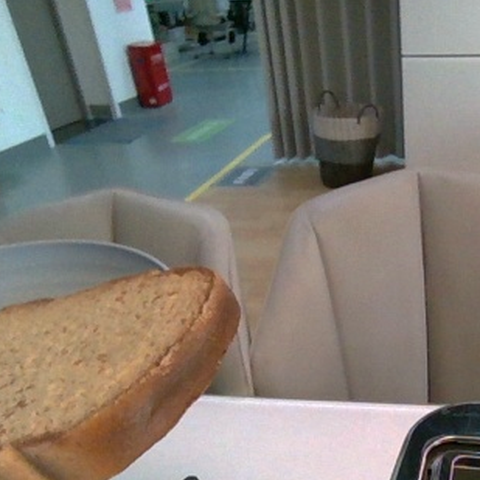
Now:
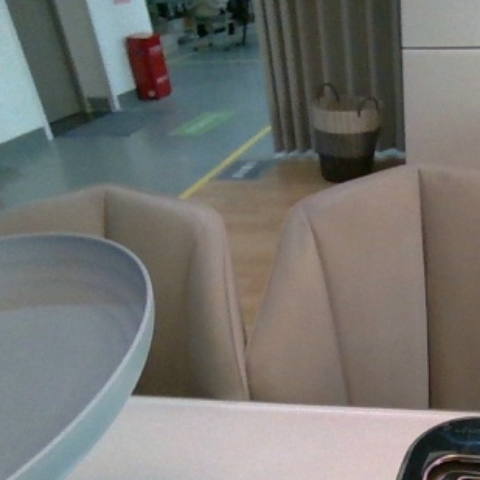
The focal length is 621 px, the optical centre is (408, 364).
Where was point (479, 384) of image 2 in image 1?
[477, 382]
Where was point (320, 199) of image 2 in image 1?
[322, 202]
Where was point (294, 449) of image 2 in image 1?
[298, 443]
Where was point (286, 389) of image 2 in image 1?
[289, 386]
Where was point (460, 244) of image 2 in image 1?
[458, 246]
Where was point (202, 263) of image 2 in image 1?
[208, 264]
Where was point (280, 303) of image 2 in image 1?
[283, 303]
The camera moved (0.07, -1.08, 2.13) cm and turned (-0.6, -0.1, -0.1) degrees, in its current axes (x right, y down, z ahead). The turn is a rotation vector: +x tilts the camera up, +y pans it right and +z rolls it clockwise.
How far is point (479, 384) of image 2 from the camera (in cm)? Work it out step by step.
Same point in image 1: (477, 382)
Lens distortion: small
Without the rotation = (477, 382) rotated by (0.6, 0.1, 0.1) degrees = (478, 376)
Parallax in y = 376 - 384 = -8 px, too small to triangulate
Depth ≈ 89.9 cm
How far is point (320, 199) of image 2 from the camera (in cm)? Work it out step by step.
Same point in image 1: (322, 202)
Lens distortion: small
Without the rotation = (322, 202) rotated by (0.6, 0.1, 0.1) degrees = (323, 195)
Parallax in y = 195 - 199 = -4 px, too small to triangulate
Depth ≈ 81.5 cm
